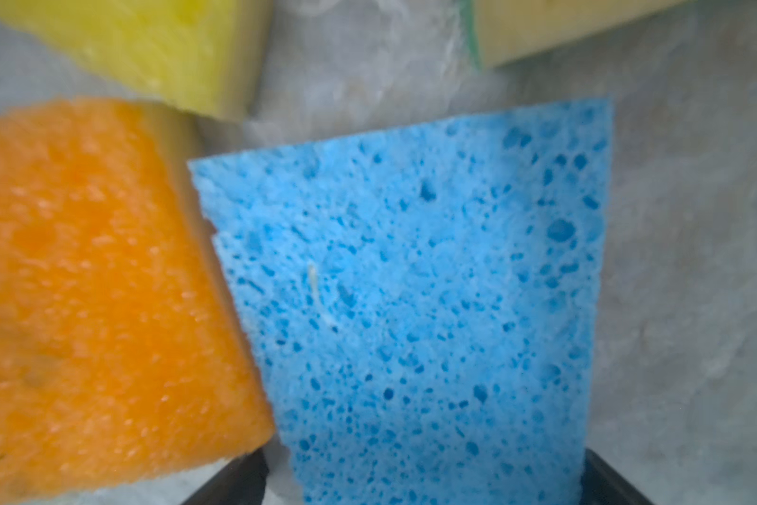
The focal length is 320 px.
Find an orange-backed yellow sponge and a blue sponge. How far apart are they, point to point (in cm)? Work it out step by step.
Orange-backed yellow sponge: at (125, 392), depth ≈ 6.3 cm
Blue sponge: at (410, 247), depth ≈ 6.2 cm
Offset in the image plane ≈ 6.2 cm
Depth offset = 6.3 - 6.2 = 0.1 cm
Straight-line distance = √(offset in the image plane² + depth offset²) = √(6.2² + 0.1²) = 6.2 cm
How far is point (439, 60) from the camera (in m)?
0.064
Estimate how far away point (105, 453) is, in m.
0.068
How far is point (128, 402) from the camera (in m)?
0.064
